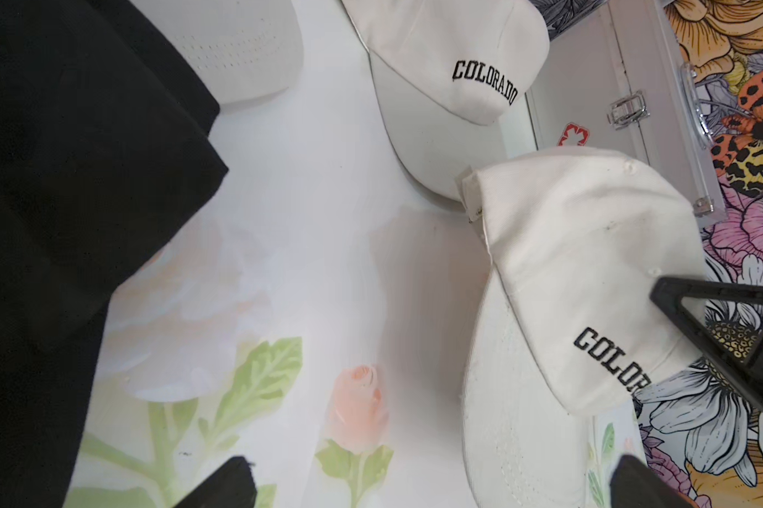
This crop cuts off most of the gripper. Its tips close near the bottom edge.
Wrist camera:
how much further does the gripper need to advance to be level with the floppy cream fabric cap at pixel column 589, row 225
15.0 cm

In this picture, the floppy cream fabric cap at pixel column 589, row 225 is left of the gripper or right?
Right

